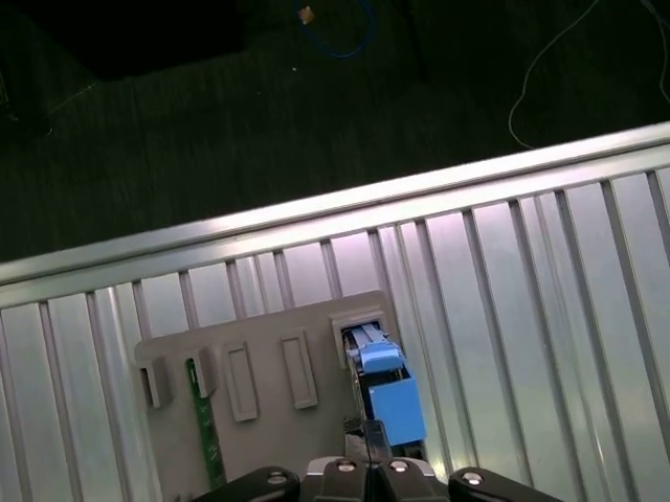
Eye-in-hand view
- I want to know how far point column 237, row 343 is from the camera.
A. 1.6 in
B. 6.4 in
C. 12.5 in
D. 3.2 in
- C
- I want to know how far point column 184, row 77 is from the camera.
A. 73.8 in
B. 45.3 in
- B
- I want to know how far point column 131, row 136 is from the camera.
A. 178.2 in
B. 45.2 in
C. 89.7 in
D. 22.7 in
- B
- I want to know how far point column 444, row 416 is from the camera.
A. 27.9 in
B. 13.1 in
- B
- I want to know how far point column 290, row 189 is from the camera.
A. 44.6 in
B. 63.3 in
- A
